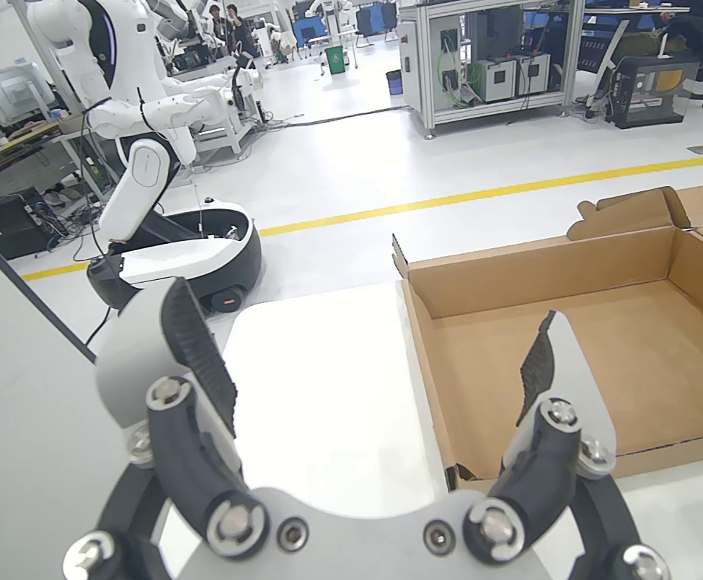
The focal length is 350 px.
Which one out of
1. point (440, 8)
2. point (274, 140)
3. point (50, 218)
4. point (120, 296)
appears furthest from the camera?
point (274, 140)

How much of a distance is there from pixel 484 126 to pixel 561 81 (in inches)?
27.92

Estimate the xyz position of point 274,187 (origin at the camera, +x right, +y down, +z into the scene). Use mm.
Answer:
(-603, -798, 2728)

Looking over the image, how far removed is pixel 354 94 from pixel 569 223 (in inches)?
140.21

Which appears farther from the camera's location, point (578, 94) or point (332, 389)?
point (578, 94)

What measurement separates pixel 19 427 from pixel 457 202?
2.03 meters

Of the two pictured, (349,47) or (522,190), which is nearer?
(522,190)

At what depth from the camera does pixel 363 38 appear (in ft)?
19.51

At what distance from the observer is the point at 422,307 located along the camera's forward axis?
1.250ft

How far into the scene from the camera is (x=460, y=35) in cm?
248.7

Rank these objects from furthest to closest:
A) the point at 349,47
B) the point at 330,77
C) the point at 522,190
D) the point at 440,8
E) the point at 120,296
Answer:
1. the point at 349,47
2. the point at 330,77
3. the point at 440,8
4. the point at 522,190
5. the point at 120,296

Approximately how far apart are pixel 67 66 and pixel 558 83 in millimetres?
3315

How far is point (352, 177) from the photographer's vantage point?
101.44 inches

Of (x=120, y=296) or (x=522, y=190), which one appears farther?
(x=522, y=190)

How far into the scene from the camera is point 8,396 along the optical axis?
1.404 feet

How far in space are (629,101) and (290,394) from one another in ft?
10.66

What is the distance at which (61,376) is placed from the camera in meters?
0.51

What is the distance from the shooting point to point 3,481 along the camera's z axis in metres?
0.41

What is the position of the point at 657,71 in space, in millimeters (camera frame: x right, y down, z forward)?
(2204, -1578, 2251)

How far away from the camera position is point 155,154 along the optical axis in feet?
4.31

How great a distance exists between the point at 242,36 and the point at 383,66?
1968 millimetres

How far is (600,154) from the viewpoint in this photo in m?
2.16

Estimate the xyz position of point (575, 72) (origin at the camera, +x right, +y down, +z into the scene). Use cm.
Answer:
(176.0, -171.9, 257.3)
